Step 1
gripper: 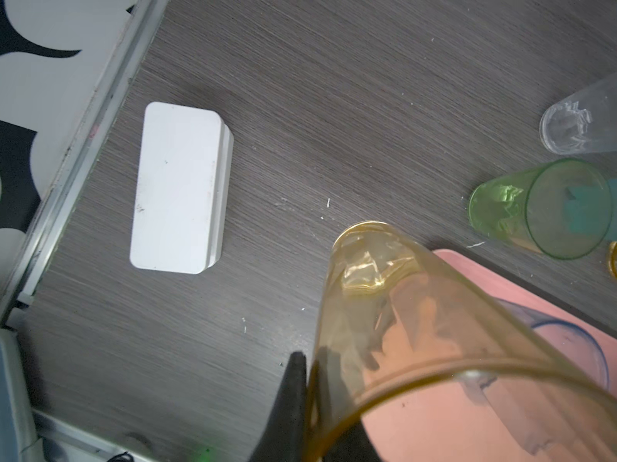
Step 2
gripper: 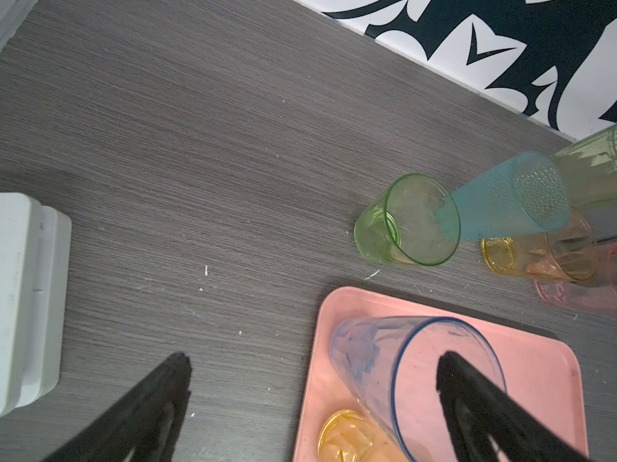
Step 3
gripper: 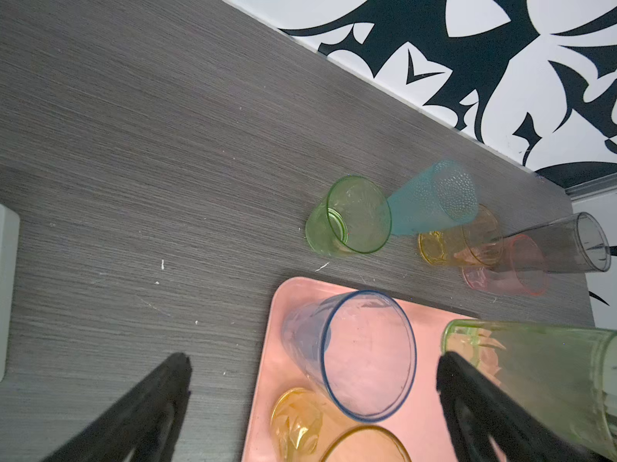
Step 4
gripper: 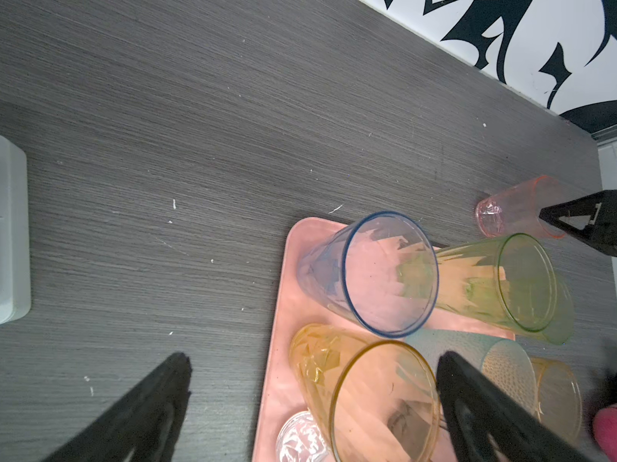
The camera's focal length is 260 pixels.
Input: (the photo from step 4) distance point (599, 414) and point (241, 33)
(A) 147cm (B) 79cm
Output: B
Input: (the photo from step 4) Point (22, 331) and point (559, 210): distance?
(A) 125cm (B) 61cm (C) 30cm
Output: B
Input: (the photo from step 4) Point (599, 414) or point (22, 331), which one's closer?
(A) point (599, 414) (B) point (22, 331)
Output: B
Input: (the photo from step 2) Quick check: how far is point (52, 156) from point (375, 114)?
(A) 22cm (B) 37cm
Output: B
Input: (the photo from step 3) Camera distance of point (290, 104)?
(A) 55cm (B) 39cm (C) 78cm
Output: B
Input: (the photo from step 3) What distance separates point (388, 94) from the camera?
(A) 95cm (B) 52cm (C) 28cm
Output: B
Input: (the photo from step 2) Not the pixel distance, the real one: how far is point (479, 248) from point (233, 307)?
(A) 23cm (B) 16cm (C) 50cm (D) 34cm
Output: D
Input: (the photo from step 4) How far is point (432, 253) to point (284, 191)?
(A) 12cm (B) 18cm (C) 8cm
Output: B
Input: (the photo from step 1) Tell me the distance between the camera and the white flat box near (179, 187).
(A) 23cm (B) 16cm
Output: A
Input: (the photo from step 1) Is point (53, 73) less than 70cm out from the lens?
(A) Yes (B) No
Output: A
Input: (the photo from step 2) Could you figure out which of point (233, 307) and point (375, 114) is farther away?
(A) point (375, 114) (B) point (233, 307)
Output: A
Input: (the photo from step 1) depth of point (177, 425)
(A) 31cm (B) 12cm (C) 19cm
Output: A
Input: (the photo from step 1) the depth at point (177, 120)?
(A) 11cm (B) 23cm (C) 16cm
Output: B
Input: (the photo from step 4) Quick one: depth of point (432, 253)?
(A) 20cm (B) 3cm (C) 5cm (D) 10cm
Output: A
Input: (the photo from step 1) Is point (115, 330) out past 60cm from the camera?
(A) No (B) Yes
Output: A
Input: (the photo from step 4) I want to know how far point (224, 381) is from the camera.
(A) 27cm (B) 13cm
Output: A
